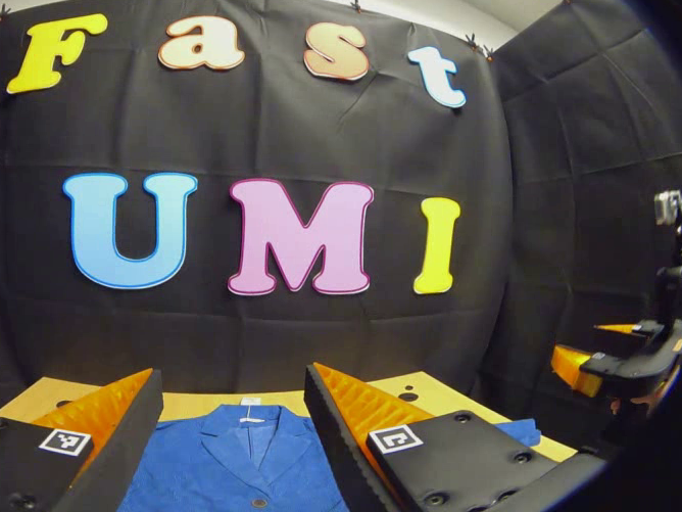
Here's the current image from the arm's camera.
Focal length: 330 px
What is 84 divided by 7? 84 divided by 7 is 12.
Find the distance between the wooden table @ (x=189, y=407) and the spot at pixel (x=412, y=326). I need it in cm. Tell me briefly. The distance from the wooden table @ (x=189, y=407) to the spot at pixel (x=412, y=326) is 65.2 centimetres.
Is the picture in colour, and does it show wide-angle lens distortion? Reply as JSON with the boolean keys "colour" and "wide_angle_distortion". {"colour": true, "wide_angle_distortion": true}
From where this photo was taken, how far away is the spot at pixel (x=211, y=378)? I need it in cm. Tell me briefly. From the lens, the spot at pixel (x=211, y=378) is about 76.1 centimetres away.
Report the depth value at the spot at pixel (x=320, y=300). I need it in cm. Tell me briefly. The range from the camera to the spot at pixel (x=320, y=300) is 82.7 centimetres.
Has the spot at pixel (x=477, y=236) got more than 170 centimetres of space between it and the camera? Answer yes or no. no
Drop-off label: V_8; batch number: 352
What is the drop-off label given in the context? The drop-off label is V_8.
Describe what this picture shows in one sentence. A gripper with orange and black fingers is held over a blue collared garment on a wooden table, in front of a black cloth backdrop with colourful letters spelling "Fast UMI".
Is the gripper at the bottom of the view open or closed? It is open.
